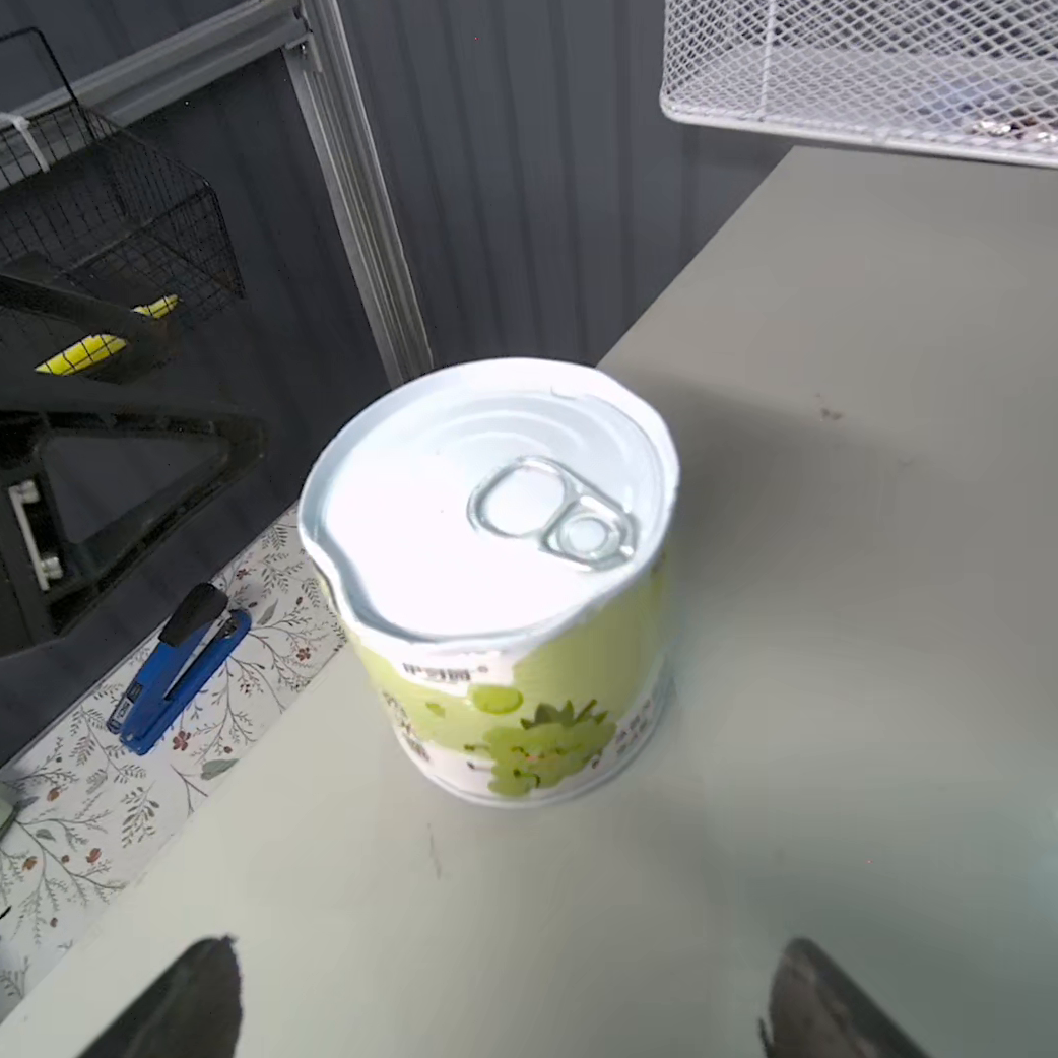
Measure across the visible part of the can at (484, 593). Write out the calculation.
Actual span ≈ 6.3 cm
Edges: (358, 656), (676, 499)
Span in the image = √((676 − 358)² + (656 − 499)²) = 355 px
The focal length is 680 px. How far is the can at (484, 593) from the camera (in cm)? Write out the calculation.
Distance = focal length × actual span ÷ span in the image = 680 × 6.3 ÷ 355 = 12.1 cm
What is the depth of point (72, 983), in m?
0.15
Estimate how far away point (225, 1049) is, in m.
0.09
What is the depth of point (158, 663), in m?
0.61
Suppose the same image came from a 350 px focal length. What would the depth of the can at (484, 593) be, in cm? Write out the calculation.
Distance = focal length × actual span ÷ span in the image = 350 × 6.3 ÷ 355 = 6.2 cm
